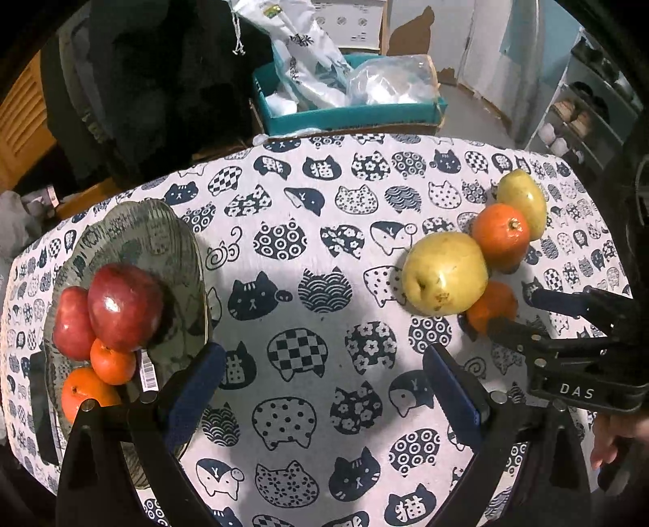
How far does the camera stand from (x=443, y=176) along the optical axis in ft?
0.810

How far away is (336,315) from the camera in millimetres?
176

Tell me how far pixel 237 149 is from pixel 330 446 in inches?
26.75

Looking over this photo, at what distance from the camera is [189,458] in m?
0.134

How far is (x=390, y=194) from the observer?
235 millimetres

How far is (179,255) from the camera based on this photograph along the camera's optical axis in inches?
7.59

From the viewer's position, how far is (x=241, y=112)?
1.526 ft

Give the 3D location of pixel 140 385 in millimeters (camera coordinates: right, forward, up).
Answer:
(-160, 159, -98)

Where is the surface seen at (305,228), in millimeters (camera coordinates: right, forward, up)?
(-14, 195, 36)

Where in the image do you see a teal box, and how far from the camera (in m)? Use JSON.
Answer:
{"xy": [348, 114], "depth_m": 0.342}

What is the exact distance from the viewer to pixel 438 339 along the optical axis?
0.180m

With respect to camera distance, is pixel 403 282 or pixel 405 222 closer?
pixel 403 282

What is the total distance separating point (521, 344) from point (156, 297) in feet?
0.852

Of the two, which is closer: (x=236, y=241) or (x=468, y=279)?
(x=468, y=279)

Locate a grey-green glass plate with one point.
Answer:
[162,226]

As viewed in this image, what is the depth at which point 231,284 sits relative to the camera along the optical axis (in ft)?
0.585

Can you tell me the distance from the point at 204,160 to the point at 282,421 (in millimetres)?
725

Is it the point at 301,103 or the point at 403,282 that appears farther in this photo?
the point at 301,103

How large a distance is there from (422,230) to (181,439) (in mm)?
235

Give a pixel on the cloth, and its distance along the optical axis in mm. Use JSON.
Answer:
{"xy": [324, 243], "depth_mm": 195}
